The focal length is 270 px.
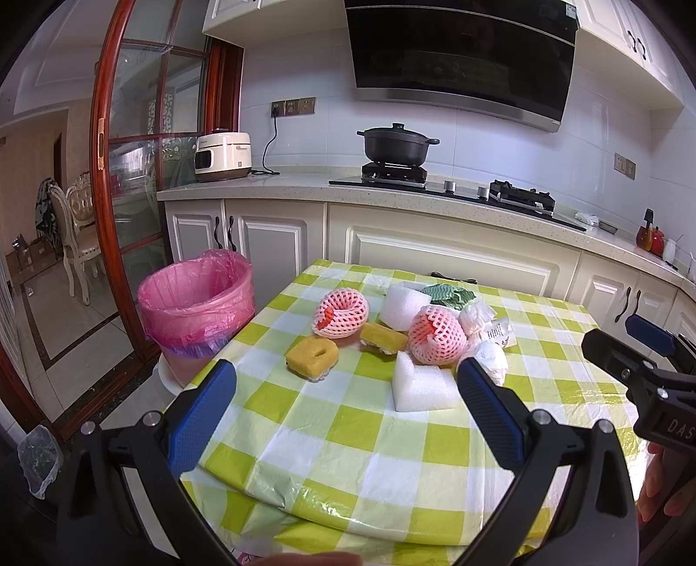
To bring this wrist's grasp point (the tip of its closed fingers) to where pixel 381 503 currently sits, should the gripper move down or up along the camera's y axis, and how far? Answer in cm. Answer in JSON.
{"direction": "down", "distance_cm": 17.9}

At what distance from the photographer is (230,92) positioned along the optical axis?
1.117m

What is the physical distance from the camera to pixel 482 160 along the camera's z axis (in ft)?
3.232

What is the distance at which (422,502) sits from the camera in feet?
0.648

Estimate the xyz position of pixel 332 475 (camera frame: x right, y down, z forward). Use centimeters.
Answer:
(-1.5, 19.6, 22.8)

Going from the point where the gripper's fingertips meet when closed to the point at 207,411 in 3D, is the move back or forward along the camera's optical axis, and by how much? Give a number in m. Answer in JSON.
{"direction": "back", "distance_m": 0.049}

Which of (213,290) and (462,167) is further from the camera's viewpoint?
(462,167)

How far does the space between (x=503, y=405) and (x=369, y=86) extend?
1.202 metres

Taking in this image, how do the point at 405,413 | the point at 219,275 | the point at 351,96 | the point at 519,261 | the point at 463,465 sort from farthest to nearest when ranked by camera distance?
the point at 351,96 > the point at 519,261 > the point at 219,275 > the point at 405,413 > the point at 463,465

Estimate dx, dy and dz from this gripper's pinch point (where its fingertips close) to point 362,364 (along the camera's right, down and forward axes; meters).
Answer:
(0.023, 0.080, 0.256)

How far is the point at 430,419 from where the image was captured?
0.294 m

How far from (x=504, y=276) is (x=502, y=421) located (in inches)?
26.93

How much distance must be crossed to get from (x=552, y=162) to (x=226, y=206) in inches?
54.25

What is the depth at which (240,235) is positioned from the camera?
0.849 metres

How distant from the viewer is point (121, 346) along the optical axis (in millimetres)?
1130

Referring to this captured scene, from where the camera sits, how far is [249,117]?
47.46 inches

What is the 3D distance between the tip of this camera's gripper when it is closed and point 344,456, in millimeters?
192

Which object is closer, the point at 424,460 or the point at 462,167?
the point at 424,460

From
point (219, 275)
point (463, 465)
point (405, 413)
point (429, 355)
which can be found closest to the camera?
point (463, 465)

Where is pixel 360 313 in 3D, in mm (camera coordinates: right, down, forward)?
(20, 41, 404)

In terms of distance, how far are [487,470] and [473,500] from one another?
4.3 cm

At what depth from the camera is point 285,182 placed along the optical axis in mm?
779

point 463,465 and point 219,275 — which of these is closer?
point 463,465

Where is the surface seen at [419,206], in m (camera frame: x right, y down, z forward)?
(0.176, -0.193, 0.613)

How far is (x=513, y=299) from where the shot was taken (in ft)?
1.890

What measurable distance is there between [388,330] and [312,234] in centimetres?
45.1

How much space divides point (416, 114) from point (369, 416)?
1.186 metres
